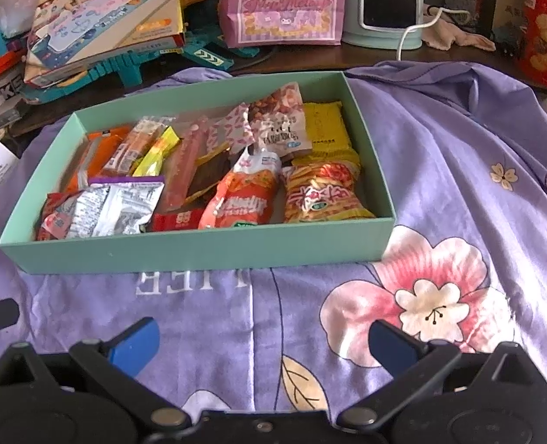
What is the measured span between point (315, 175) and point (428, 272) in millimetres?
130

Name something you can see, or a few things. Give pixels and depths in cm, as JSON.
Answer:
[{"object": "green box", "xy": [198, 246], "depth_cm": 24.8}]

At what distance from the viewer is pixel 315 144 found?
0.33 meters

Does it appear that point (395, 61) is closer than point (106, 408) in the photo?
No

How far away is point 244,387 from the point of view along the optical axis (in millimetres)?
211

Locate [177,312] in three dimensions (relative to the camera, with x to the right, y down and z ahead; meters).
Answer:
(-0.080, 0.075, 0.255)

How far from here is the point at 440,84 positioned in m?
0.42

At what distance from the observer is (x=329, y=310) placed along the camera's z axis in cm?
24.5

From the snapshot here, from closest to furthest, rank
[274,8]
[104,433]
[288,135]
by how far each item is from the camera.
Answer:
[104,433] → [288,135] → [274,8]

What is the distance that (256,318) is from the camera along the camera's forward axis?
24.8 cm

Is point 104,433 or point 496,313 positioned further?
point 496,313

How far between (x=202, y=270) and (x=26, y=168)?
401mm

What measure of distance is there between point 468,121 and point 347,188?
0.820ft

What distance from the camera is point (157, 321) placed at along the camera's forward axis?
0.25m

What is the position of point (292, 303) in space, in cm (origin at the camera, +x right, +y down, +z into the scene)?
(1.5, 6.5, 25.2)

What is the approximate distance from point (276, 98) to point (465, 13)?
0.59 m

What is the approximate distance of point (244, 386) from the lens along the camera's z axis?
21.2 centimetres

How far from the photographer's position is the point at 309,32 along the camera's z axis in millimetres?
507
